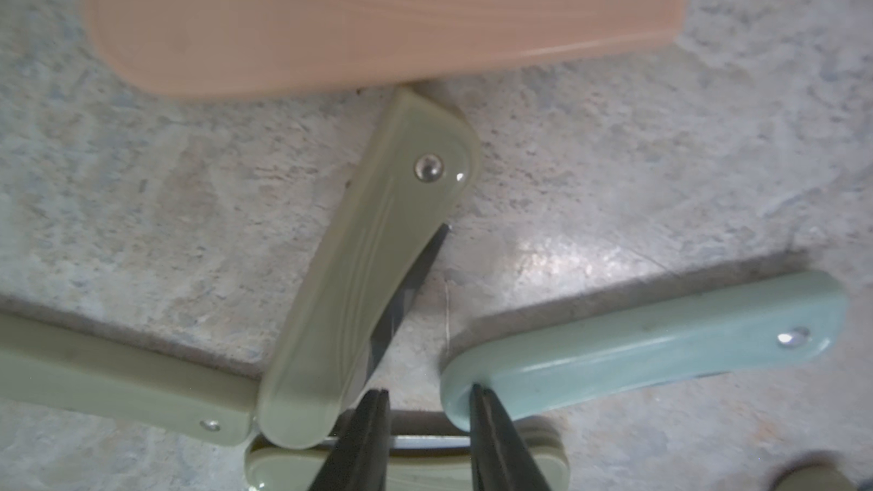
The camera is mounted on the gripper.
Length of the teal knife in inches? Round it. Roughly 4 in at its longest.
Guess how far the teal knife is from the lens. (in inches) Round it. About 4 in.
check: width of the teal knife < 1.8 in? yes
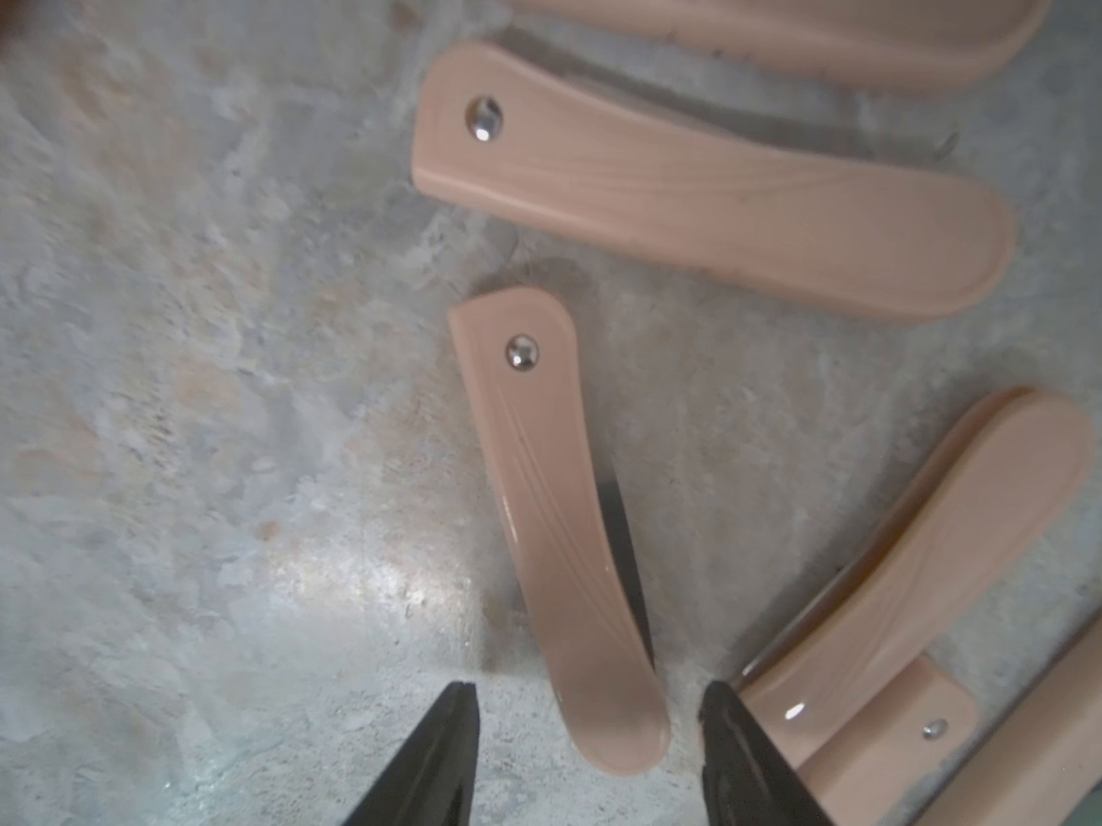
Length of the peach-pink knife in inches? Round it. Roughly 4 in at its longest.
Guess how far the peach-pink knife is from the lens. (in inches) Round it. About 3 in.
